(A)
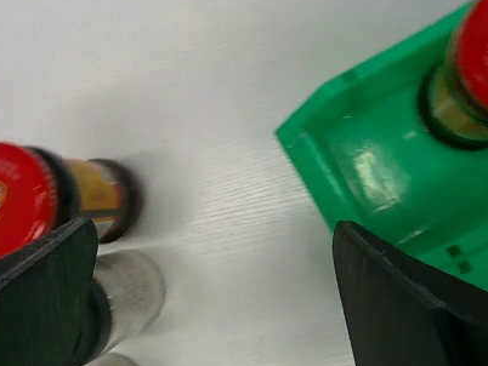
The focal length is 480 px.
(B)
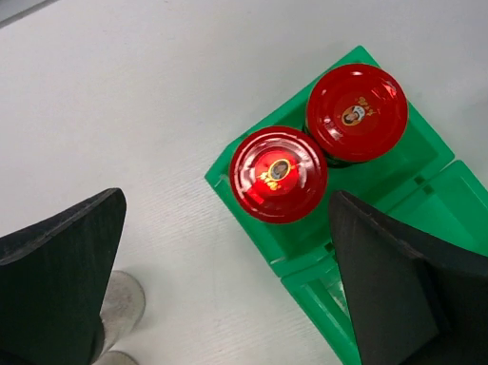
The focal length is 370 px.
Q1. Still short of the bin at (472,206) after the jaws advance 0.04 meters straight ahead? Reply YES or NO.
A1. YES

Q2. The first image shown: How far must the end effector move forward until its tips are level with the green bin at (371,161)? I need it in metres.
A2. 0.140 meters

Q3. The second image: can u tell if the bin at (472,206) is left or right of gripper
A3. Right

